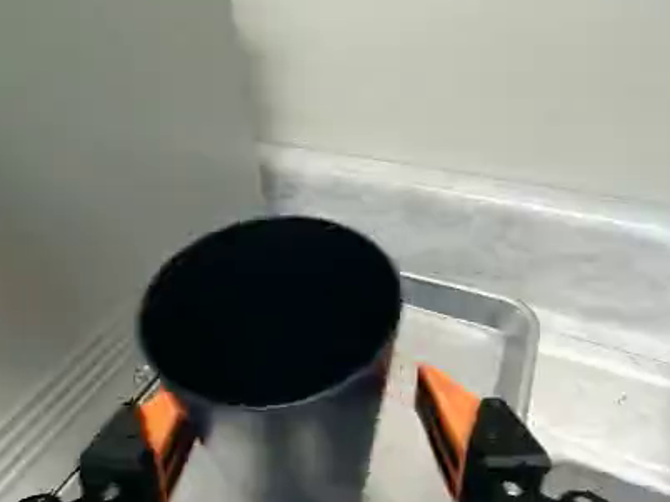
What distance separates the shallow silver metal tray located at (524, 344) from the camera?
11.5 in.
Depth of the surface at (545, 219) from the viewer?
12.2 in.
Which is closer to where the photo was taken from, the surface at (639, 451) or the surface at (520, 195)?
The surface at (639, 451).
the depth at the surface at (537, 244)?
12.6 in.
